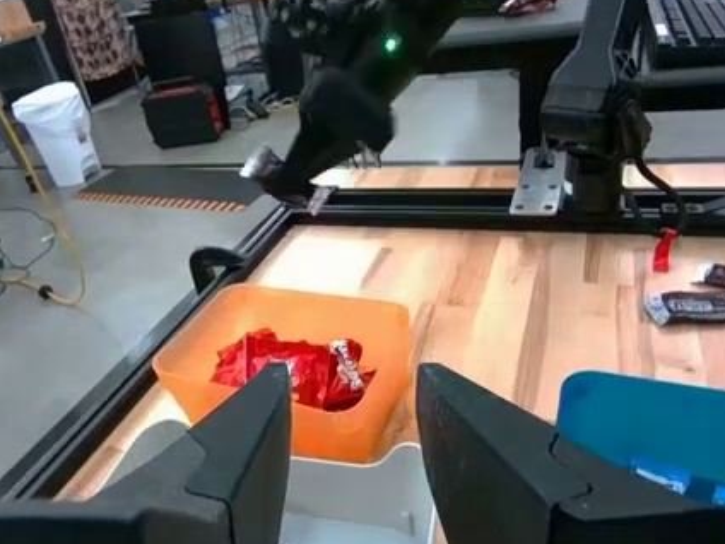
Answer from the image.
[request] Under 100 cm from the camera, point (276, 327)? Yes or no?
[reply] yes
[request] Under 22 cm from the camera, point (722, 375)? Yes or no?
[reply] no
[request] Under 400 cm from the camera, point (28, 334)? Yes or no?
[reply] yes
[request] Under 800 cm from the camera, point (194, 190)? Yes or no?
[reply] yes
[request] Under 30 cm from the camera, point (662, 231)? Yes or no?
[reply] no
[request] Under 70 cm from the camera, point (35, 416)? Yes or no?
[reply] no
